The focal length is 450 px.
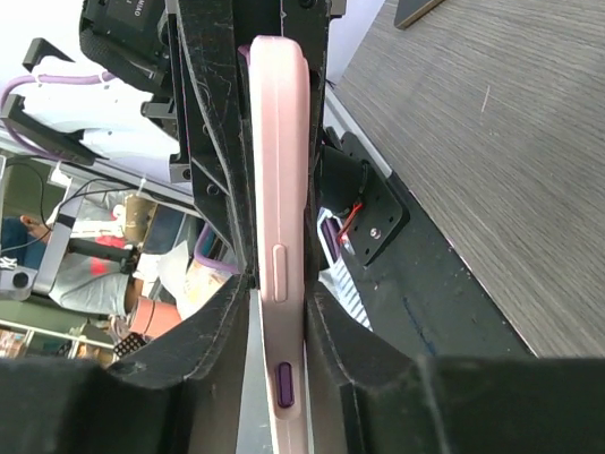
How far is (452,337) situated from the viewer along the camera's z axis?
314mm

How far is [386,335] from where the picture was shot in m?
0.374

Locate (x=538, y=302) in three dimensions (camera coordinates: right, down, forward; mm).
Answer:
(140, 45, 268)

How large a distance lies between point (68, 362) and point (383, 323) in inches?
14.53

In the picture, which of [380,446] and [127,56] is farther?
[127,56]

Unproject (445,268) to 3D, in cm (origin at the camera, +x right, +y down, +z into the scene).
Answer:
(10.9, 3.2, 34.2)

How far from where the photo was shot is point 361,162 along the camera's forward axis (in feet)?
1.572

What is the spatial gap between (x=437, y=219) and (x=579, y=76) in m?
0.137

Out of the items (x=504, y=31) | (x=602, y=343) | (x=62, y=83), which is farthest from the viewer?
(x=62, y=83)

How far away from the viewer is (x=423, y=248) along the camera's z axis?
0.372m

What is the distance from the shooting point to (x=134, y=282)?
1.373m

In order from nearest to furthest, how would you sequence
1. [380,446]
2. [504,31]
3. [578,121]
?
[380,446], [578,121], [504,31]

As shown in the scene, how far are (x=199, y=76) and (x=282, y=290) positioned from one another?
9.9cm

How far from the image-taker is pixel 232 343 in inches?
3.78

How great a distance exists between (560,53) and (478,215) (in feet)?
0.408

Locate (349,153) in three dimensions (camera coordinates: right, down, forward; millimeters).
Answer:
(56, -88, 536)

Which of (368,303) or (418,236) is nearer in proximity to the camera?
(418,236)

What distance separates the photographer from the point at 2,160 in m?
0.585

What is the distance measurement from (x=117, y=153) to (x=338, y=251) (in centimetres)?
27.6

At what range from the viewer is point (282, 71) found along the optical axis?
0.335 ft

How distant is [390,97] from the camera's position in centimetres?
50.7

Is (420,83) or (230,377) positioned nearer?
(230,377)

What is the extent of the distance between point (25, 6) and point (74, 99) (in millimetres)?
307
